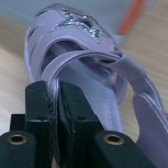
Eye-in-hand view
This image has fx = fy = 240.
### So how far away from us is the surface at x=95, y=138 in this picture?
A. 0.05 m
B. 0.11 m
C. 0.07 m
C

### distance from camera to the surface at x=8, y=116?
A. 0.18 m
B. 0.08 m
A

### Guess how far the surface at x=153, y=48 is from the lens.
A. 0.38 m
B. 0.11 m
C. 0.16 m
D. 0.25 m
D

